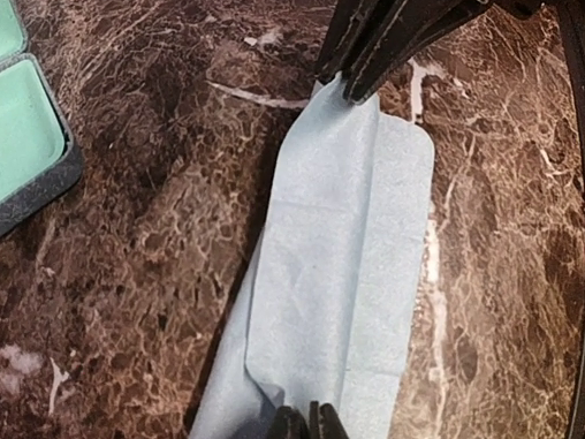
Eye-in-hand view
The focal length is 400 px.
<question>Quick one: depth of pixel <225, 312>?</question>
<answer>Pixel <225, 312> is at a depth of 4.7 inches.</answer>
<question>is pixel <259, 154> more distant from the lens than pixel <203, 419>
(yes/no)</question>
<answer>Yes</answer>
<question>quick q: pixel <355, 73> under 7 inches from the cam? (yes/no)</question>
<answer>Yes</answer>
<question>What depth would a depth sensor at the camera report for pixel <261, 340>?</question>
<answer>Pixel <261, 340> appears at a camera distance of 4.4 inches.</answer>
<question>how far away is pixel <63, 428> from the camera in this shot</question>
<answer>In this image, the depth of pixel <63, 428> is roughly 3.8 inches.</answer>
